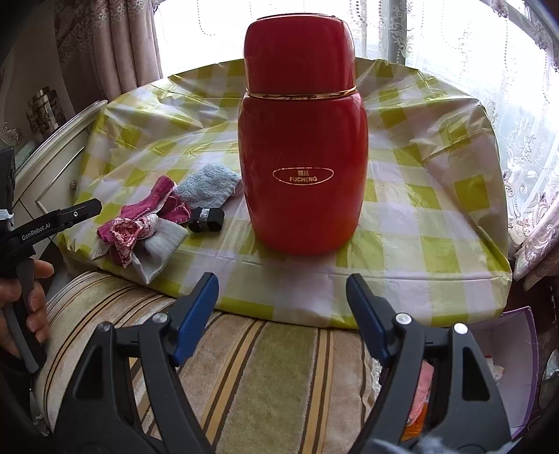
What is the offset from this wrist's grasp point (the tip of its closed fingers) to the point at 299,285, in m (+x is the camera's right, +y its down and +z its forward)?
(0.016, 0.034, 0.084)

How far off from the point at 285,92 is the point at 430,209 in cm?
26.9

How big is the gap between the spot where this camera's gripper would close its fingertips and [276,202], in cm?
7.3

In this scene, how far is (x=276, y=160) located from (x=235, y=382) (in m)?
0.169

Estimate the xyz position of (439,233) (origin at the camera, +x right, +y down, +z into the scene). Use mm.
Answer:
(213, 23, 237)

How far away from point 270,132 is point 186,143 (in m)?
0.421

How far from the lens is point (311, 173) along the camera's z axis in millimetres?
155

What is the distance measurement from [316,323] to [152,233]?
22.2cm

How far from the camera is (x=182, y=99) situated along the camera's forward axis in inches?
20.53

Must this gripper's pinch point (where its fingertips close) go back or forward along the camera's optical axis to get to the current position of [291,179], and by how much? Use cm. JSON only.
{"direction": "forward", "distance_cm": 3.1}

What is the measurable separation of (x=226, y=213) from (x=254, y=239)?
65 millimetres

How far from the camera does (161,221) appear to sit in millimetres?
254

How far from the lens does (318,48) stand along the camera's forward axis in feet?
0.351

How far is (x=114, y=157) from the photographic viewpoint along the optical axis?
399mm

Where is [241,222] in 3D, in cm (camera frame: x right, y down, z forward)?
(-5.5, 0.7, 28.0)

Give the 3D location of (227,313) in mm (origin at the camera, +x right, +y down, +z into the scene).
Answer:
(-59, 102, 207)

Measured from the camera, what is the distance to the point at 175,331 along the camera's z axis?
0.066 m

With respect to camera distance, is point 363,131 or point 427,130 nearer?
point 363,131

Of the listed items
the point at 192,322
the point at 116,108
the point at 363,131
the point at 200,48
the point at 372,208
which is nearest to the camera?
the point at 192,322

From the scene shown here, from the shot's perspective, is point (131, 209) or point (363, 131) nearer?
point (363, 131)

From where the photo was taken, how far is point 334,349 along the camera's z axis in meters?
0.156

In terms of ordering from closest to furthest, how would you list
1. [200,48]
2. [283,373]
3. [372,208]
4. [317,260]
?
[283,373] < [317,260] < [372,208] < [200,48]

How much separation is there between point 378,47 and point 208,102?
0.539 metres

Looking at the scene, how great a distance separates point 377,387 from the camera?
134 millimetres

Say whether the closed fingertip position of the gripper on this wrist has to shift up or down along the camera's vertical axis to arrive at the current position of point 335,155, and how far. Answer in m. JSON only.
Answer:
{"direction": "up", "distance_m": 0.082}

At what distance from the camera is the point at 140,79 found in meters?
0.446

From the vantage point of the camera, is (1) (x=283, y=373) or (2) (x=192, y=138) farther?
(2) (x=192, y=138)
